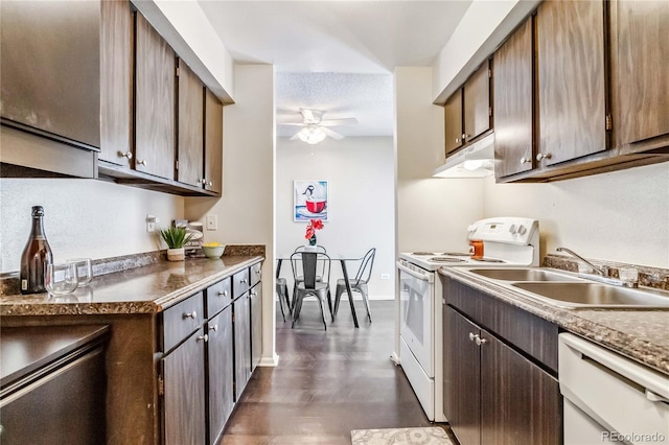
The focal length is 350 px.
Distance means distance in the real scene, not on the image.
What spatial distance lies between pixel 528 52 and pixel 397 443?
2.05 meters

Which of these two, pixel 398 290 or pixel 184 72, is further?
pixel 398 290

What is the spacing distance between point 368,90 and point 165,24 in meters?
2.18

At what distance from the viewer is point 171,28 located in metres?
1.78

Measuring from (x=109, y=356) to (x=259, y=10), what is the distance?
2.01 metres

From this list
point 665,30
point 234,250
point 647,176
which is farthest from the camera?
point 234,250

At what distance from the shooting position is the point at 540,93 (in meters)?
1.54

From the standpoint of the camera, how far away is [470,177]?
8.84ft

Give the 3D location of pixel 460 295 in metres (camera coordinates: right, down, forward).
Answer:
(0.63, 0.36, 1.71)

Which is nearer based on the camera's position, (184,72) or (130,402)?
(130,402)

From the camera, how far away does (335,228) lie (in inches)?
205

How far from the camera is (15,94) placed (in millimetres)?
795

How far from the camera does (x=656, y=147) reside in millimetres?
1023

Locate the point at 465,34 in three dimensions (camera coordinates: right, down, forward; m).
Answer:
(0.82, -1.17, 2.15)

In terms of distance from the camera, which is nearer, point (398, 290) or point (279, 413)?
point (279, 413)

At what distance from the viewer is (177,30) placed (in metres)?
1.81

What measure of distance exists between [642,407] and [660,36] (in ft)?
3.24

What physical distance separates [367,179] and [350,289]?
75.5 inches

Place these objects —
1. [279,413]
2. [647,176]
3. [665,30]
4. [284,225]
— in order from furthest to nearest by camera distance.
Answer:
[284,225]
[279,413]
[647,176]
[665,30]

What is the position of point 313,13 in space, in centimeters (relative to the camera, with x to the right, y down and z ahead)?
(-13, -128, 212)

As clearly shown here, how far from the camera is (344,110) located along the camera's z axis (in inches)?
163

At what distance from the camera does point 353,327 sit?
151 inches

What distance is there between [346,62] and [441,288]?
191 cm
